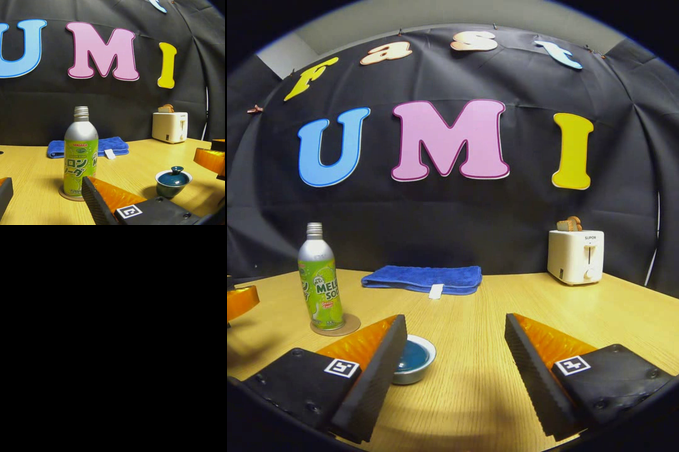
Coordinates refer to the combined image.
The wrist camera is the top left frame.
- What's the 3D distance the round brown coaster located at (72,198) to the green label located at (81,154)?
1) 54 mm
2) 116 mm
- 2
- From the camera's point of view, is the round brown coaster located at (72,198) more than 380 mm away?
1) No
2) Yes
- 1
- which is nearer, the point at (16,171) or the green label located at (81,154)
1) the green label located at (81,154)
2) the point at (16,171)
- 1
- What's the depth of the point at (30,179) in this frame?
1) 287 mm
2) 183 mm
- 1
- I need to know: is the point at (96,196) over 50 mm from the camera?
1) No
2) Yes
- 2
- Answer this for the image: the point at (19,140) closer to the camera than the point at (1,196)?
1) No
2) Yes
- 1
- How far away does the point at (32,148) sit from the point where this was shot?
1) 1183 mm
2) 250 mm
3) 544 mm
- 3
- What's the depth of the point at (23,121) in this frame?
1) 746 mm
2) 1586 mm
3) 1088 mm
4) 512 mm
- 4
